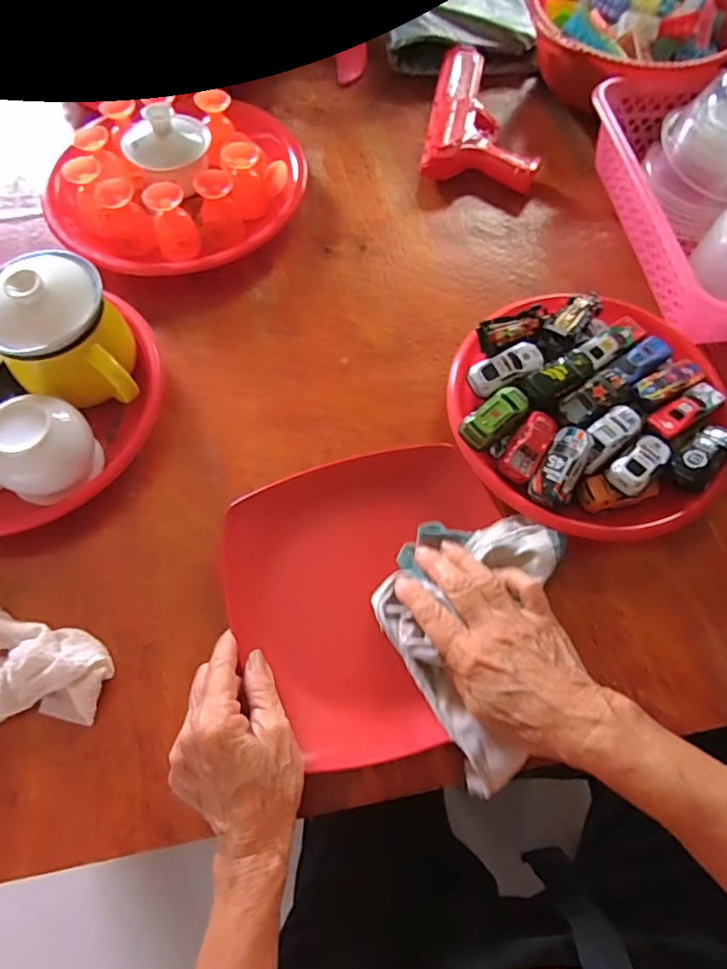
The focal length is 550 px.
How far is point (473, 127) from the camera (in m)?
0.597
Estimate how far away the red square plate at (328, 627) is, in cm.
40.0
